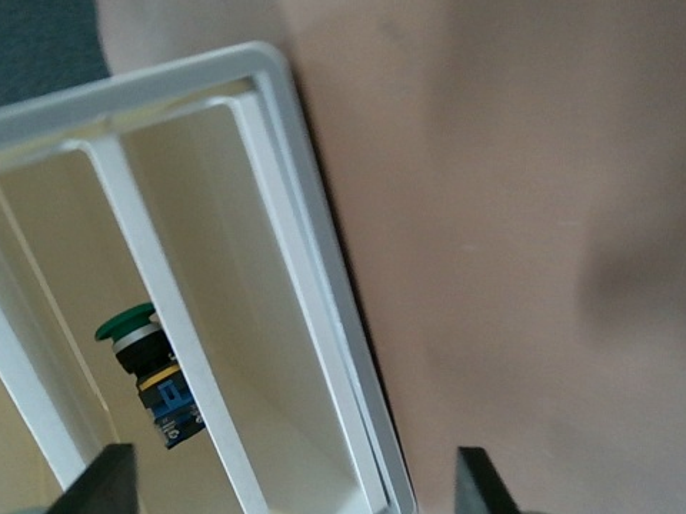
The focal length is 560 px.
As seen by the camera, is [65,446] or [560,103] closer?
[560,103]

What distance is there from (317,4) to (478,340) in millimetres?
147

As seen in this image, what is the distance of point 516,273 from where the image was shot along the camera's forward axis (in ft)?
0.596

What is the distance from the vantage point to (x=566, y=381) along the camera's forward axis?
180 mm

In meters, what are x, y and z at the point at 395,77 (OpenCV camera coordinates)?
(0.018, -0.063, 0.198)

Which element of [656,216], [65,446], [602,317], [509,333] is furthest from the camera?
[65,446]

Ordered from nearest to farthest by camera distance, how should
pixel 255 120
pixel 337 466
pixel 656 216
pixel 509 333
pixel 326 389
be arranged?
1. pixel 656 216
2. pixel 509 333
3. pixel 255 120
4. pixel 326 389
5. pixel 337 466

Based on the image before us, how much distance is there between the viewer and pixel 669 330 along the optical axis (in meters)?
0.141

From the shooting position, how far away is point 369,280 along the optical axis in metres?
0.274

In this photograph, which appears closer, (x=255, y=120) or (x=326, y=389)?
(x=255, y=120)

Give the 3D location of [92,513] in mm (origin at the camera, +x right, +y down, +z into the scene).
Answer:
(-56, 57, 120)

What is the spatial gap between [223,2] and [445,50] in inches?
6.84

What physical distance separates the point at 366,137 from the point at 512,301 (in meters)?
0.089

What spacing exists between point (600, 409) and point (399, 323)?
10.7cm

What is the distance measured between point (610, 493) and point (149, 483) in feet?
1.020

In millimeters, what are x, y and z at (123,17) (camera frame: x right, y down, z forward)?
(-199, -217, 498)

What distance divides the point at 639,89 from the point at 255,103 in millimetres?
169

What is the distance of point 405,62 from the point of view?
19.0 cm

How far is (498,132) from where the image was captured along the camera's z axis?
0.166m

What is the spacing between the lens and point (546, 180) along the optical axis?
0.157 m

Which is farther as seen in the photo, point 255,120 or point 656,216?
point 255,120

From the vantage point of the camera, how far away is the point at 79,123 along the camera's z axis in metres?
0.211

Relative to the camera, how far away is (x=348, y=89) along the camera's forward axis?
0.226m
